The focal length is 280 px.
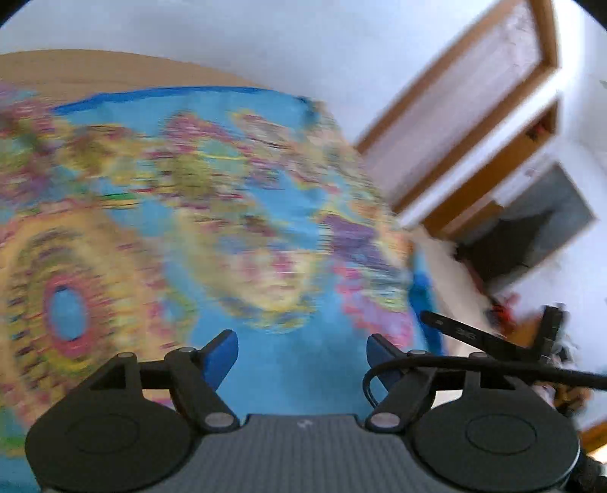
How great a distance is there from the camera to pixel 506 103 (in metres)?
1.184

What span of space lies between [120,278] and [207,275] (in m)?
0.098

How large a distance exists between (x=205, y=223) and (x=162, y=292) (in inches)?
4.50

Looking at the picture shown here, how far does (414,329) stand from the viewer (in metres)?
0.472

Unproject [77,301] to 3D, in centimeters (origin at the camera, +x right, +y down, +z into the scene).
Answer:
(-21.2, 3.7, 19.8)

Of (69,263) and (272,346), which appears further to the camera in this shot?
(272,346)

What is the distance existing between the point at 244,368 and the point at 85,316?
16.5cm

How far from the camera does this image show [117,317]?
0.218 m

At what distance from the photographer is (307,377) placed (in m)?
0.302

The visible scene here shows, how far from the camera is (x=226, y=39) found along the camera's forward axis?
540 mm

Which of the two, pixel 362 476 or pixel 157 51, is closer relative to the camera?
pixel 362 476

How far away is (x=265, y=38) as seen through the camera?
0.583 meters

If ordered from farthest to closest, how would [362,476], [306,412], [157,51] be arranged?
[157,51] → [306,412] → [362,476]

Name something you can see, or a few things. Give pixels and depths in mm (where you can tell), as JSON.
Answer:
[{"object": "wood-framed door", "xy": [474, 114]}, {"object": "large blue cloth", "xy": [235, 197], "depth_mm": 394}]

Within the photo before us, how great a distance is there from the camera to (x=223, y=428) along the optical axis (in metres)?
0.054

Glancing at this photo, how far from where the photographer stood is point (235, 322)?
291 millimetres

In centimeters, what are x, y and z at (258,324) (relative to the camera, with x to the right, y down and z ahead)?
(-5.4, 6.9, 30.6)

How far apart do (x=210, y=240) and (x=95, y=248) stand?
0.459 feet
